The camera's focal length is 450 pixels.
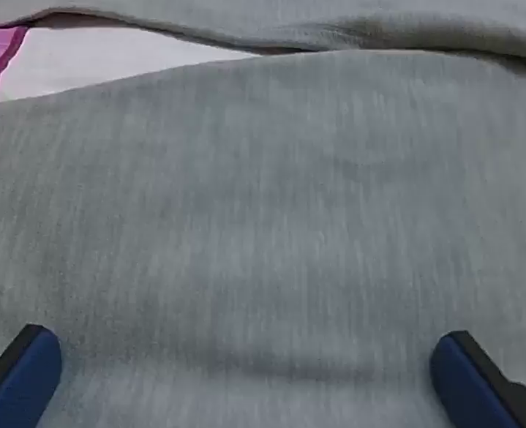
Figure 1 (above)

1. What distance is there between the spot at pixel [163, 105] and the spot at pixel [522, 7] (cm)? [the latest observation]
~24.0 centimetres
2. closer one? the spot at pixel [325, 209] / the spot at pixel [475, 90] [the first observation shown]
the spot at pixel [325, 209]
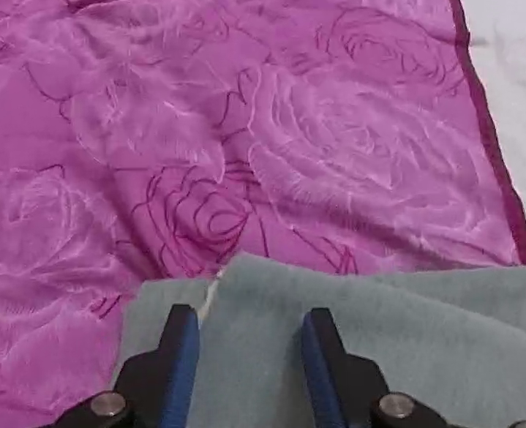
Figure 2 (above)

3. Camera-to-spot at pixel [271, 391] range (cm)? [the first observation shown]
~9.5 centimetres
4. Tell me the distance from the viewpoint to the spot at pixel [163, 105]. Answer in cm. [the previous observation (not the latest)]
~14.8 centimetres
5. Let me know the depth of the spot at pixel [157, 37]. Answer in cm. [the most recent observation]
~20.4 centimetres
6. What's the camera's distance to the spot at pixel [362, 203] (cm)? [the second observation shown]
~15.1 centimetres
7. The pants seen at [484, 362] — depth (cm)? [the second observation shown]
~11.8 centimetres
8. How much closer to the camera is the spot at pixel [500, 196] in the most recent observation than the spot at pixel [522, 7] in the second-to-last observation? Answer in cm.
6.7 centimetres
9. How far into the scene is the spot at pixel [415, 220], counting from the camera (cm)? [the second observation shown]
~15.0 centimetres
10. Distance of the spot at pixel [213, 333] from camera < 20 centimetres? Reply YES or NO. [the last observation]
YES
